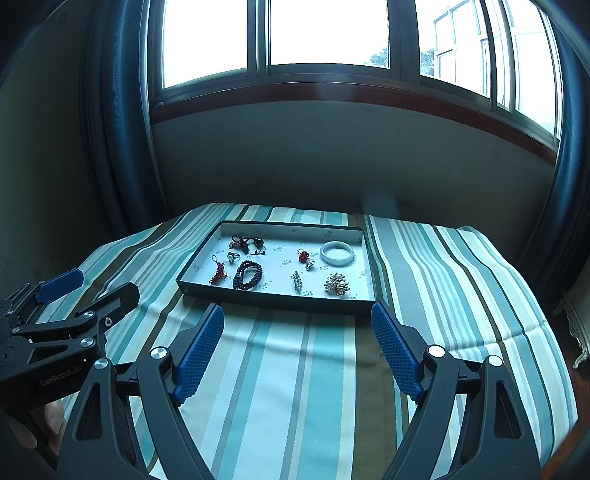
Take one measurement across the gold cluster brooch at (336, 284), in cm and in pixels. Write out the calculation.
True size: about 4.1 cm
Edge pixels: (327, 277), (346, 293)
Size in pixels = sqrt((346 - 327)^2 + (293 - 277)^2) = 25 px
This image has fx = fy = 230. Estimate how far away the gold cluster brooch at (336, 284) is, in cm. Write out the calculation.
Distance = focal length * true size / size in pixels = 230 * 4.1 / 25 = 37.7 cm
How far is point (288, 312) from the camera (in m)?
0.34
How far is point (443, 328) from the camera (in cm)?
29.0
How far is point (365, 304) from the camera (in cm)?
31.1
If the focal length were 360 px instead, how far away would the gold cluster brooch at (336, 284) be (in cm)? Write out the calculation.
Distance = focal length * true size / size in pixels = 360 * 4.1 / 25 = 59.0 cm
